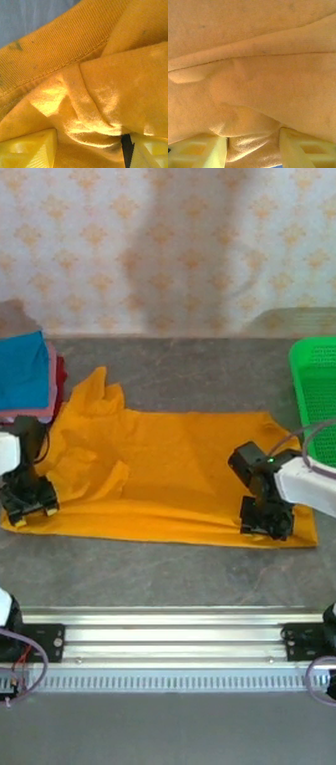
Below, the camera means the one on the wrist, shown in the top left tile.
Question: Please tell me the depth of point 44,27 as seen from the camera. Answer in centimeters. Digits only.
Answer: 6.5

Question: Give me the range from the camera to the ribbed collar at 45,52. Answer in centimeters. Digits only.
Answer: 7.0

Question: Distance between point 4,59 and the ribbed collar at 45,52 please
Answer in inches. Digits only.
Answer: 0.9

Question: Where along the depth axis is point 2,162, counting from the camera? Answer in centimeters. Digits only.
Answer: 6.1

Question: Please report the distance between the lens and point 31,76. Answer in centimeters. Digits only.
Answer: 7.5

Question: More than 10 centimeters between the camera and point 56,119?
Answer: No

